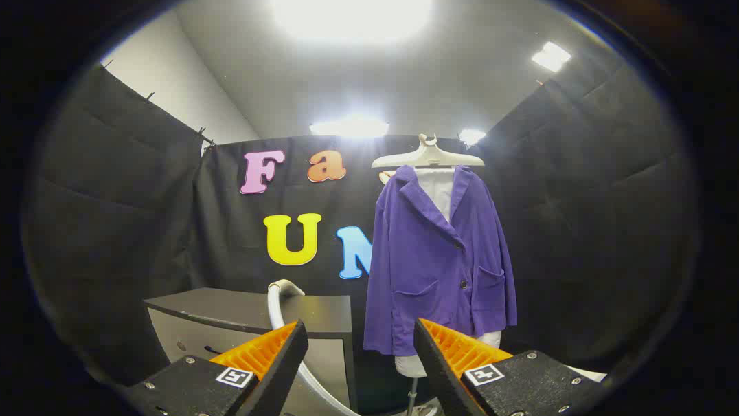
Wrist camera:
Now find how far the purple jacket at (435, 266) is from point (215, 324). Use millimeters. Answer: Looks like 531 mm.
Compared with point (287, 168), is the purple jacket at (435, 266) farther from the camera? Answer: No
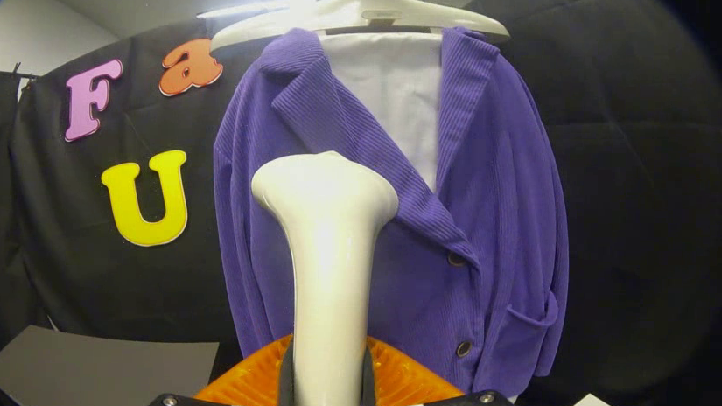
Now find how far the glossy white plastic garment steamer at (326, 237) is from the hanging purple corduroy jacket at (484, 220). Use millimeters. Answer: Looks like 194 mm.
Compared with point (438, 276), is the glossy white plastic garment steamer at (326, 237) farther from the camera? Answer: No
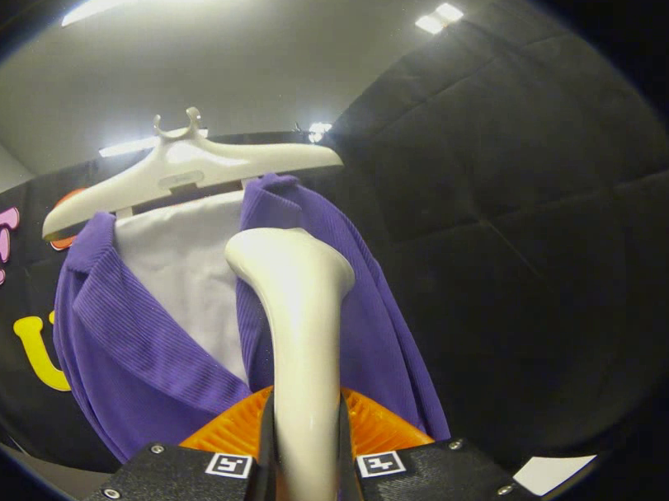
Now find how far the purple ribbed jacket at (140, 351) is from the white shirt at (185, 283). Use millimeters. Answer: Looks like 83 mm.
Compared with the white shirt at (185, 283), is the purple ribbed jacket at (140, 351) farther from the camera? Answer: No
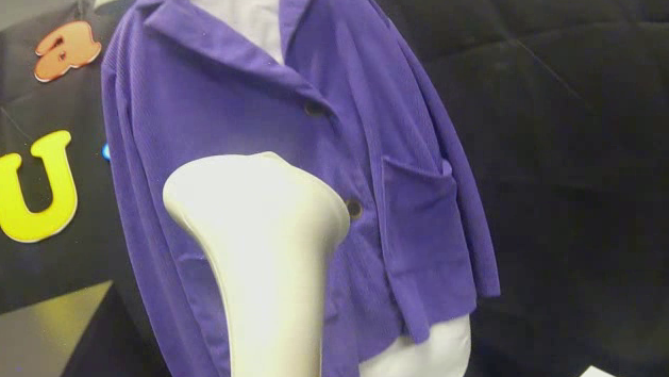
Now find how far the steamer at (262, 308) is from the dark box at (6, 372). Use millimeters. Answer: Looks like 292 mm.
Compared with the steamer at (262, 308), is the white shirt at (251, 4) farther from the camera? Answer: Yes
